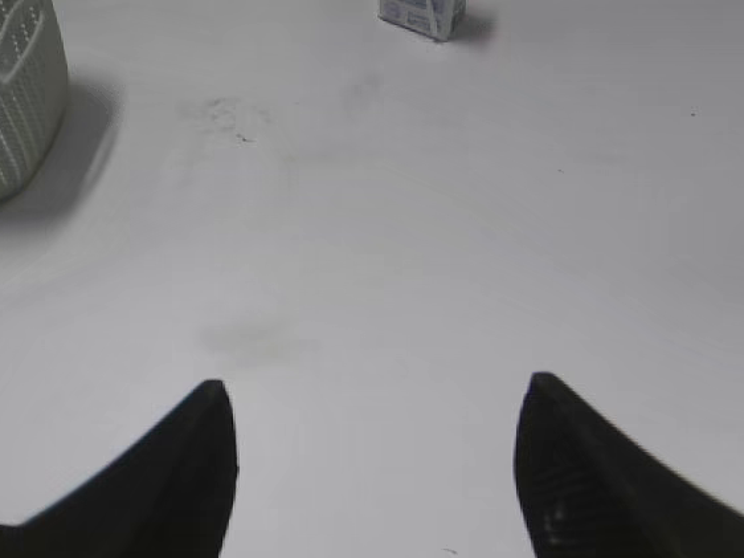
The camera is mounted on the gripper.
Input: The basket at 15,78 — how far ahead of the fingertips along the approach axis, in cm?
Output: roughly 28.6 cm
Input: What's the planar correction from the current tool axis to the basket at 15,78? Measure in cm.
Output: left: 19.7 cm, up: 3.2 cm
